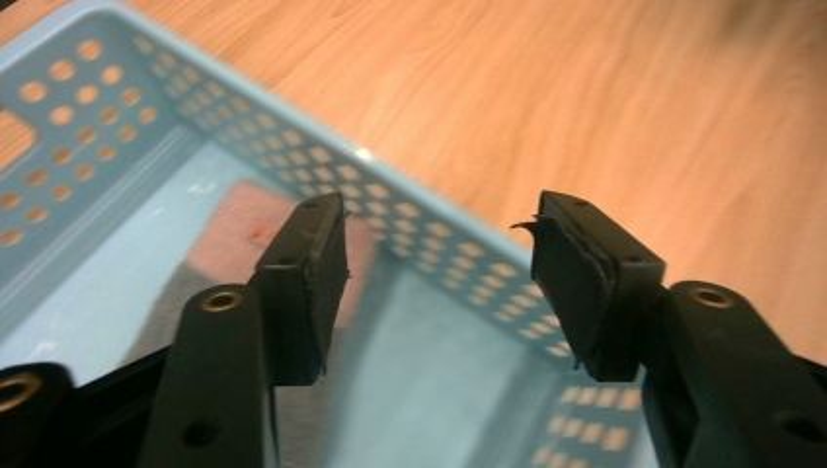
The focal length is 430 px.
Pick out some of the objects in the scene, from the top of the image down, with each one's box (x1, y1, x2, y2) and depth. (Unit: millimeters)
- blue plastic basket: [0, 2, 653, 468], 220 mm
- pink and gray cloth: [125, 181, 376, 468], 242 mm

